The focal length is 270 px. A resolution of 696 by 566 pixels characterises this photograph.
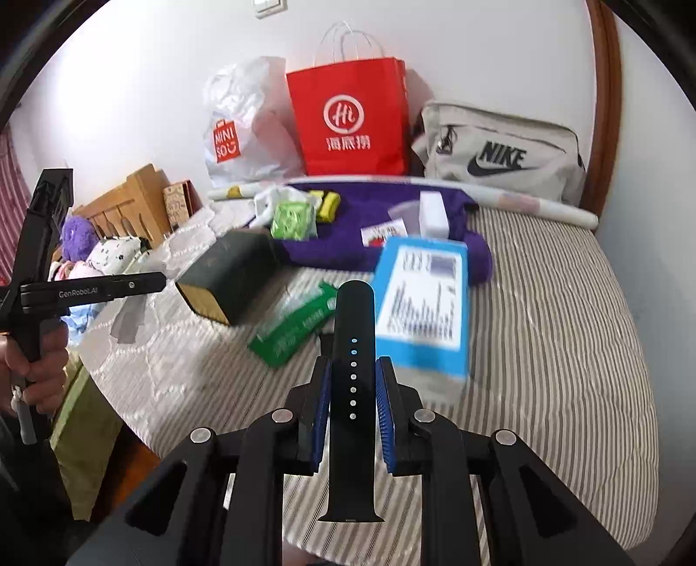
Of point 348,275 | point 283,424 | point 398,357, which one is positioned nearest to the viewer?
point 283,424

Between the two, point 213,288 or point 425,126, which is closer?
point 213,288

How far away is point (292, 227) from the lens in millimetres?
361

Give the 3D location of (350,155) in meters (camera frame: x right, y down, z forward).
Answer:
(-0.005, -0.297, 0.515)

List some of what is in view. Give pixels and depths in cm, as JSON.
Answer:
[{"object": "black watch strap", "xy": [352, 392], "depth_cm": 11.1}]

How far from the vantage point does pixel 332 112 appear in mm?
453

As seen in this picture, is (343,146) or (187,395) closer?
(187,395)

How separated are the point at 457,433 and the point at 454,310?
14.9 centimetres

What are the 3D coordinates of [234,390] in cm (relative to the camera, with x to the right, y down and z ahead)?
(-11.9, 9.4, 23.7)

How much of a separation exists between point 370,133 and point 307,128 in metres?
0.141

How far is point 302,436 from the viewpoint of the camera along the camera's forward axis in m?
0.069

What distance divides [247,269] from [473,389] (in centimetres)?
27.5

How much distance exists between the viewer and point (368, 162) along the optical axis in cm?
51.5

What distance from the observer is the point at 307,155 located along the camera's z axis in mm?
545

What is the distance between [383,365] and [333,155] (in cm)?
53.8

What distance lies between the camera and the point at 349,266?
33.6 centimetres

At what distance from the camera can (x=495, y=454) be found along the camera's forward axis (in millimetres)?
56

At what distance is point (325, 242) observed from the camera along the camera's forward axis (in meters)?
0.330
